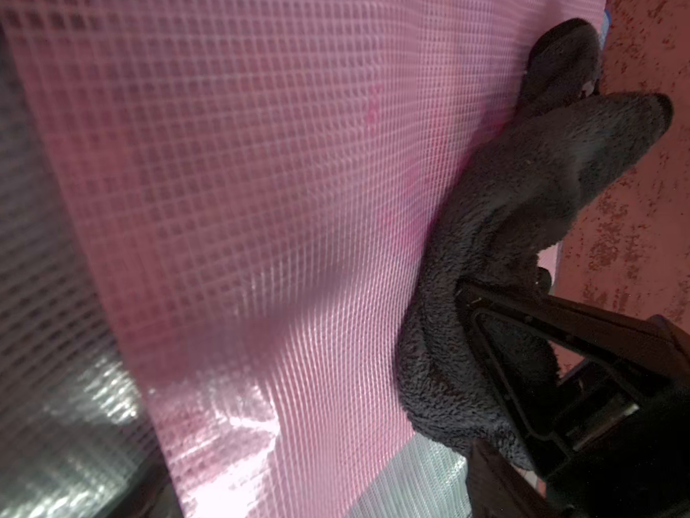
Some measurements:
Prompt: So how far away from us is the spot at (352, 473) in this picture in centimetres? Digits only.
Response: 15.6

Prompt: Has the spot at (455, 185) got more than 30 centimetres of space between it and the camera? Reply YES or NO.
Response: NO.

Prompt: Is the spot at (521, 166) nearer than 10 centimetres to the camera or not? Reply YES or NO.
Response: NO.

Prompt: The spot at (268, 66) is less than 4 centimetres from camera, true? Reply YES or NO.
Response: NO.

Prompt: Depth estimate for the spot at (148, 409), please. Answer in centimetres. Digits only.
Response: 8.1

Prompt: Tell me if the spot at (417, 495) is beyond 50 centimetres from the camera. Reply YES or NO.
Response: NO.

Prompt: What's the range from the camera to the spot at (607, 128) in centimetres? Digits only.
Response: 16.7

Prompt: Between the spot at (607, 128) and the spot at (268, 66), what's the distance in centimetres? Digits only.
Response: 16.7

